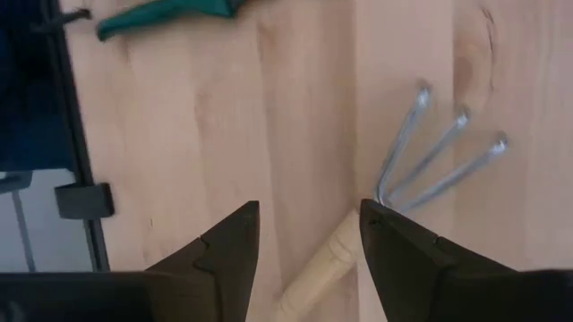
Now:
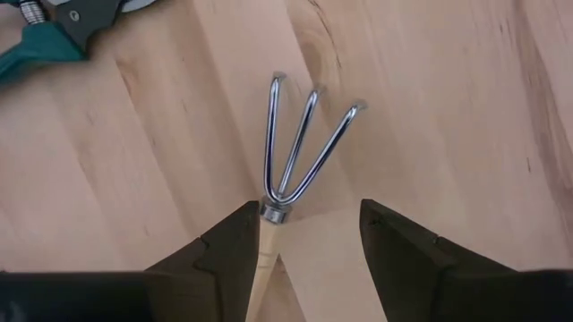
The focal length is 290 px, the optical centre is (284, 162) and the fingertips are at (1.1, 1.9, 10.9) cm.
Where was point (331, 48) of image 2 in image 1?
[488, 68]
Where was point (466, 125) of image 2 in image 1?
out of view
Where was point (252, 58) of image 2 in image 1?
[398, 58]
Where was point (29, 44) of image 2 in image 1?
out of view
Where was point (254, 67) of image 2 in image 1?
[396, 67]
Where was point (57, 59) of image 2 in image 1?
[209, 12]
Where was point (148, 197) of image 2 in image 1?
[247, 161]
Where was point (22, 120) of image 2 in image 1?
[158, 59]
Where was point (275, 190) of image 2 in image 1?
[383, 197]
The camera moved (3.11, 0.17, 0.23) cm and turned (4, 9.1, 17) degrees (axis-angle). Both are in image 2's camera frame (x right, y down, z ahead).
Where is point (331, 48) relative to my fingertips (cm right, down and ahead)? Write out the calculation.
Same point in image 1: (488, 68)
Lens distortion: small
Corrected for the turn = (488, 68) rotated by (-4, -9.1, -17) degrees = (394, 53)
Parallax in x = 394 - 331 = 63 px
Pixels from centre = 394 - 284 = 110 px
Depth = (focal length · move right - pixels from centre · move ahead) / parallax = (290 · 3.11 - 110 · 0.23) / 63 = (901.9 - 25.3) / 63 = 876.6 / 63 = 13.9 cm
Right of the camera = (x - centre x) · depth / focal length = (331 - 284) · 13.9 / 290 = 2.3 cm
Down from the camera = (y - centre y) · depth / focal length = (48 - 162) · 13.9 / 290 = -5.5 cm
From the fingertips = (right, down, depth) - fingertips = (2.3, -5.5, 13.9) - (1.1, 1.9, 10.9) = (1.2, -7.4, 3.0) cm
Between the fingers? no
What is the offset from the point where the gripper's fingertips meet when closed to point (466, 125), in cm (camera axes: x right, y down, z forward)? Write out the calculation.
Same point in image 1: out of view, so can't triangulate
Depth ≈ 13.0 cm
Right of the camera = (x - centre x) · depth / focal length = (466 - 284) · 13.0 / 290 = 8.2 cm
Down from the camera = (y - centre y) · depth / focal length = (125 - 162) · 13.0 / 290 = -1.7 cm
From the fingertips = (right, down, depth) - fingertips = (8.2, -1.7, 13.0) - (1.1, 1.9, 10.9) = (7.1, -3.6, 2.1) cm
Between the fingers? no
